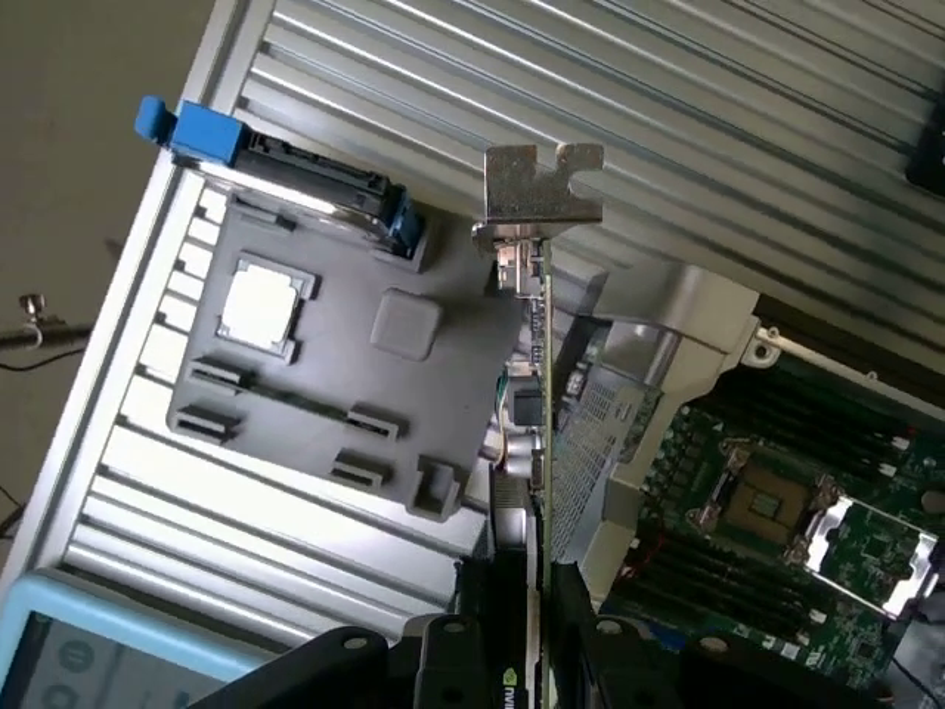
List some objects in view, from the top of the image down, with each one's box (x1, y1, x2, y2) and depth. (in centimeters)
blue and black connector: [134, 96, 424, 257], 24.5 cm
white square chip: [221, 264, 298, 350], 39.1 cm
green computer motherboard: [602, 356, 945, 688], 41.0 cm
light blue touchscreen tablet: [0, 570, 272, 709], 39.0 cm

